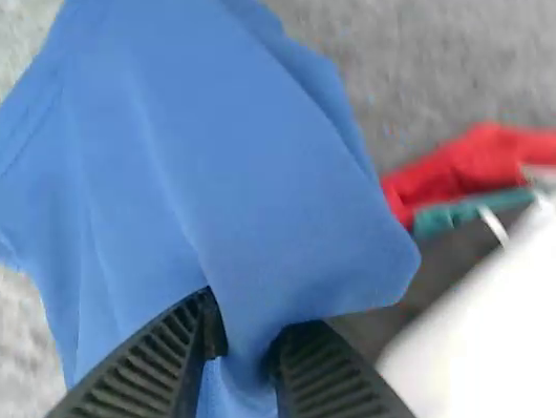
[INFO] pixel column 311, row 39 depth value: 0.224 m
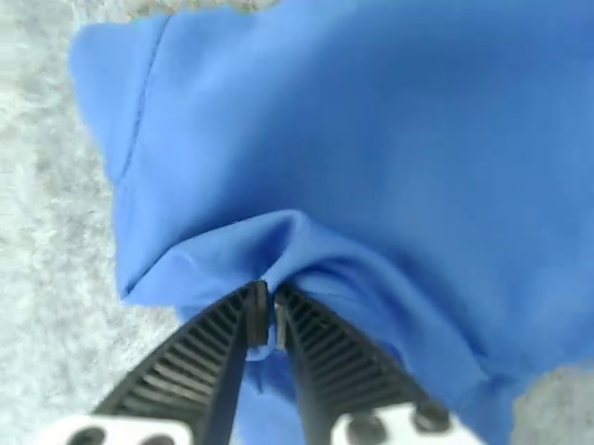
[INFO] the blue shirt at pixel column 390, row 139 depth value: 0.142 m
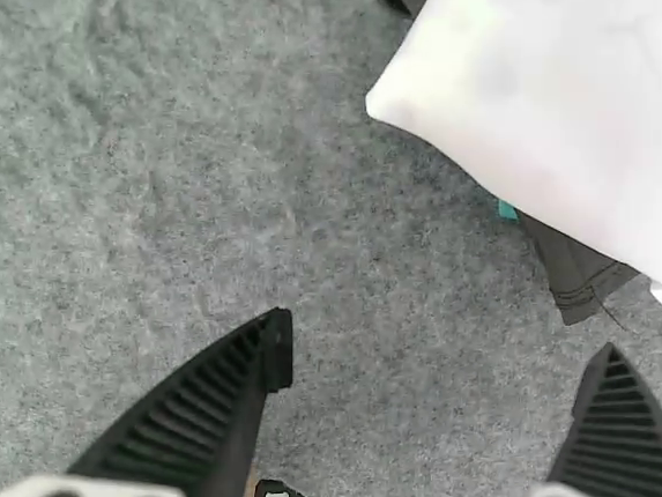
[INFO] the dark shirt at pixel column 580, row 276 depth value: 0.174 m
